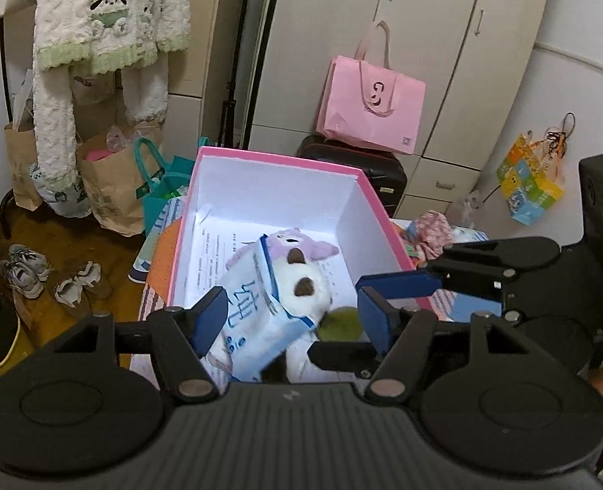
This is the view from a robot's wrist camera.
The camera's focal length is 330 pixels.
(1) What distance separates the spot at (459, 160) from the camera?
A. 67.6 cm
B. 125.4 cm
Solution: B.
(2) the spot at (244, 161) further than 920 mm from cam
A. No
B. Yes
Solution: A.
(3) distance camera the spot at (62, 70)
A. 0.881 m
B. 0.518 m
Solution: B.
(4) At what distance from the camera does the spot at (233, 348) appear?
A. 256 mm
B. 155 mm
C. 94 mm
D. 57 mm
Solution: A.
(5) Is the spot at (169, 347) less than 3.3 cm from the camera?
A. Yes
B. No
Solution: B.
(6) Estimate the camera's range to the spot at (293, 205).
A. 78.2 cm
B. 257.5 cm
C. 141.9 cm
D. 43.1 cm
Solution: D.
